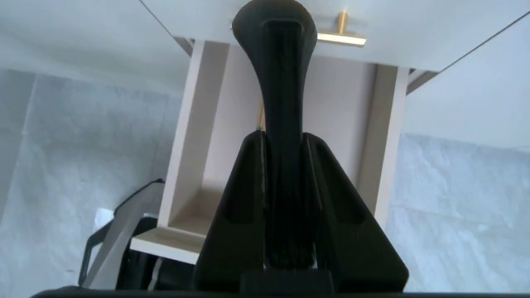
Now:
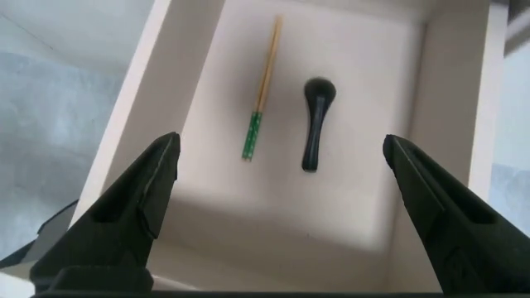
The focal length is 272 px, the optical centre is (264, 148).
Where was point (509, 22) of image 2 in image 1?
[410, 73]
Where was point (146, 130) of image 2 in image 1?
[192, 153]
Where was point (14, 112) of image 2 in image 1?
[67, 120]
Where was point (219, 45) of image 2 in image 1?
[229, 80]
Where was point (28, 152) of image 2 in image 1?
[84, 152]
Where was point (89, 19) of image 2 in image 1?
[134, 65]
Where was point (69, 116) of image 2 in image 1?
[110, 120]
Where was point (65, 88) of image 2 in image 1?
[102, 96]
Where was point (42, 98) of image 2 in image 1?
[87, 107]
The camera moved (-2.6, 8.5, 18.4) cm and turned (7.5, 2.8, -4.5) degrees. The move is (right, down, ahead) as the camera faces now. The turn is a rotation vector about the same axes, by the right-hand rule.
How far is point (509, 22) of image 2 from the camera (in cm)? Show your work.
Same point in image 1: (410, 73)
Lens distortion: small
Without the rotation = (410, 73) rotated by (-7.5, -2.8, 4.5) degrees = (394, 122)
Disparity in x = 394 - 509 = -115 px
Pixels from centre = 394 - 264 = 130 px
Depth = (focal length * move right - pixels from centre * move ahead) / disparity = (272 * (-2.6) - 130 * 18.4) / (-115) = (-707.2 - 2392) / (-115) = -3099.2 / (-115) = 26.9 cm
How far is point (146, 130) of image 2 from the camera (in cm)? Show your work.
Same point in image 1: (192, 153)
Lens distortion: small
Without the rotation = (192, 153) rotated by (-7.5, -2.8, 4.5) degrees = (175, 183)
Disparity in y = 183 - 130 = 53 px
Pixels from centre = 183 - 148 = 35 px
Depth = (focal length * move down - pixels from centre * move ahead) / disparity = (272 * 8.5 - 35 * 18.4) / 53 = (2312 - 644) / 53 = 1668 / 53 = 31.5 cm
